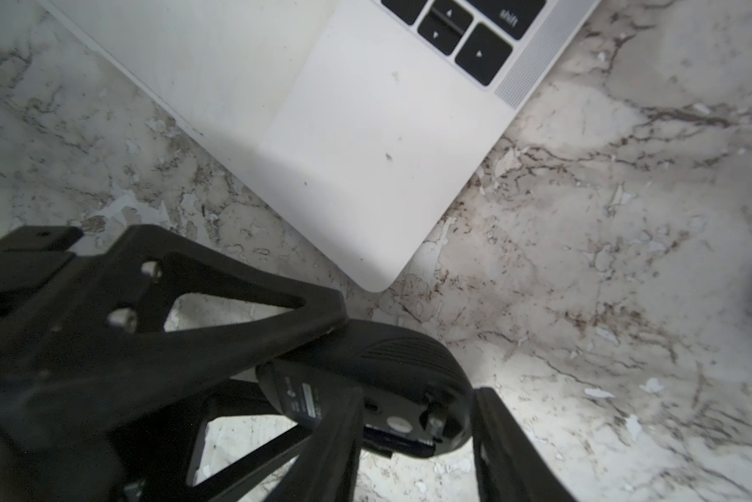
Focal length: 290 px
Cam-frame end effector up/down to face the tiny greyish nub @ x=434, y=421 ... down
